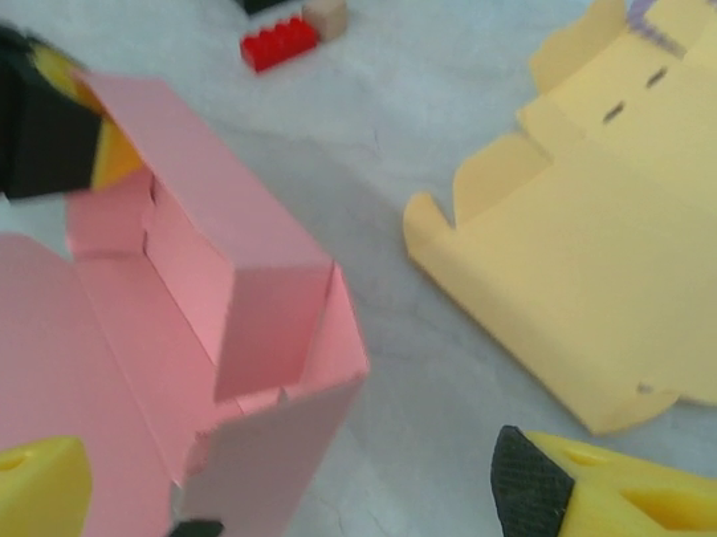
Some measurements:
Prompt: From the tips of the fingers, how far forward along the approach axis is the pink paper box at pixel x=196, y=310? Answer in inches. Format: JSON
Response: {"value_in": 6.2}

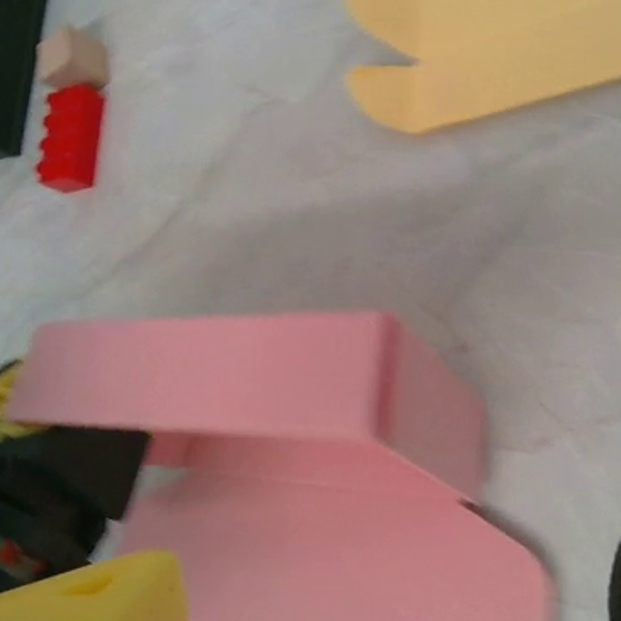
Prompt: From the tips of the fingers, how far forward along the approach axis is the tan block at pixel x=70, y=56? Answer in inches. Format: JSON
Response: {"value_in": 15.2}

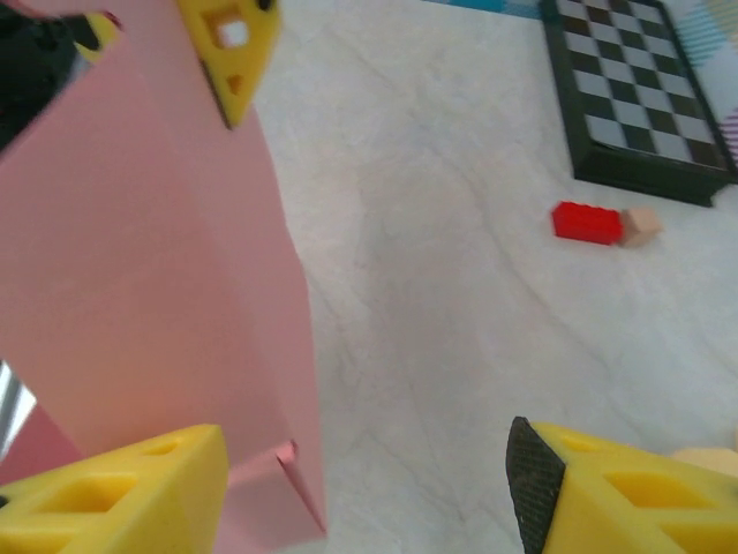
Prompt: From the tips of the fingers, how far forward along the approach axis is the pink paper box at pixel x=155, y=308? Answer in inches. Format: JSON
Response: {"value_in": 0.7}

